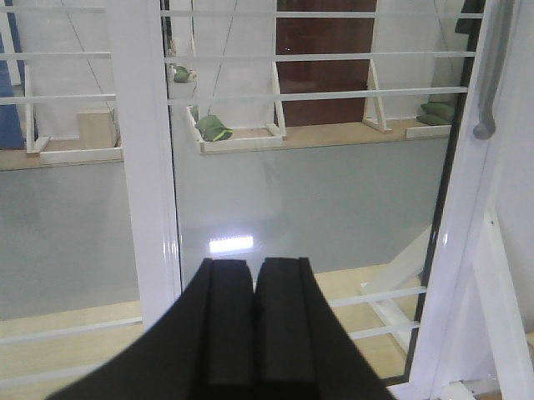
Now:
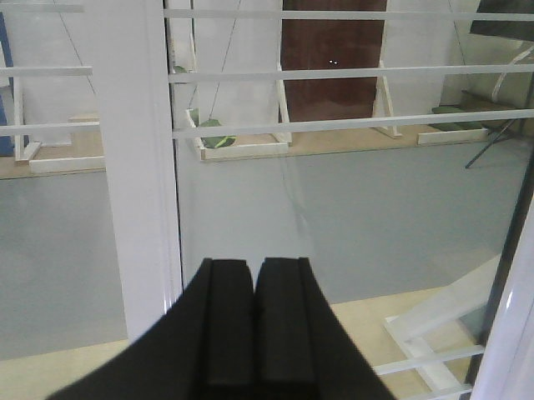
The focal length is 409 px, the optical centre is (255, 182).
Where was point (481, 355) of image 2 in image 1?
[423, 297]
